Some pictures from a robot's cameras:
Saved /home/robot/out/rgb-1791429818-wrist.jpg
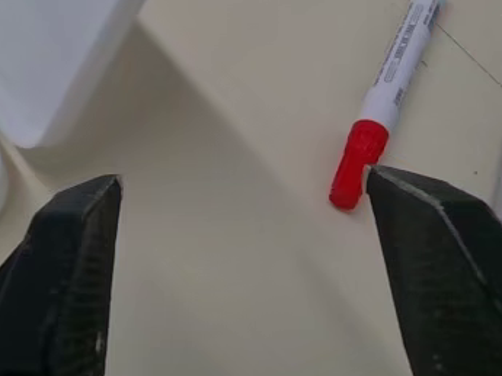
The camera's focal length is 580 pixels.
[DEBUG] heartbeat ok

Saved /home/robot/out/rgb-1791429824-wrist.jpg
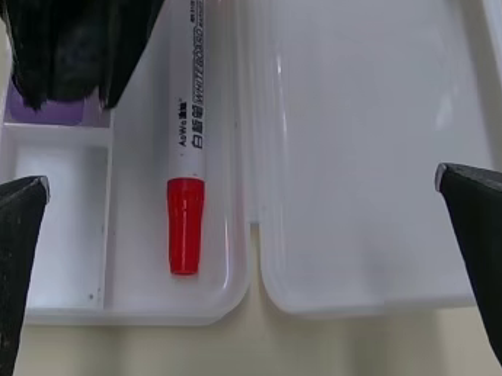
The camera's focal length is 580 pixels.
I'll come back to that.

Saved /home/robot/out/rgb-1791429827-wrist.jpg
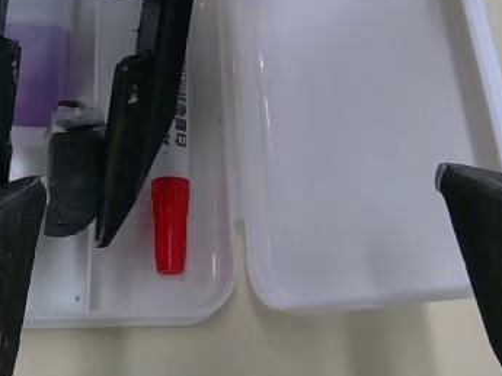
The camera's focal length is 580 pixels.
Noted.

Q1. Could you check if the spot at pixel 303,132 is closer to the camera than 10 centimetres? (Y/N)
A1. N.

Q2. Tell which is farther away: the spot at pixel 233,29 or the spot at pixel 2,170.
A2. spot at pixel 233,29

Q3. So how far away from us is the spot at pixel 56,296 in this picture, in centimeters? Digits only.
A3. 17.9

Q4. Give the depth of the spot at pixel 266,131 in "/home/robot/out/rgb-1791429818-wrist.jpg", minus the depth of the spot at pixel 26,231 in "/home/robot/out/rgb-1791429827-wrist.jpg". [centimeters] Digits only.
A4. 12.0

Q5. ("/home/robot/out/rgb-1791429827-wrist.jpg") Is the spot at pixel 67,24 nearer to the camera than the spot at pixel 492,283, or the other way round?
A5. spot at pixel 492,283

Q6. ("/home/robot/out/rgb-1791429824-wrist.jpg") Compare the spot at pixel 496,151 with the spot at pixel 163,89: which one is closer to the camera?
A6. spot at pixel 496,151

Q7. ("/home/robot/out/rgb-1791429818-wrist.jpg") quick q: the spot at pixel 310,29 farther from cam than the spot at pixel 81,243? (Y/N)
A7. Y.

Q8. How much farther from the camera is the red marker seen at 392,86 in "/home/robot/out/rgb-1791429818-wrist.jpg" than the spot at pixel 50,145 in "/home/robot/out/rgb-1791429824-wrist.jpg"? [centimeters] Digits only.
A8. 3.0

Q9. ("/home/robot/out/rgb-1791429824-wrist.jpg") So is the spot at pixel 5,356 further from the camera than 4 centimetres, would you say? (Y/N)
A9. Y.

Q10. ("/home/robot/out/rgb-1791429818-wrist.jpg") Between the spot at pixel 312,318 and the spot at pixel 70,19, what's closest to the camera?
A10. spot at pixel 70,19

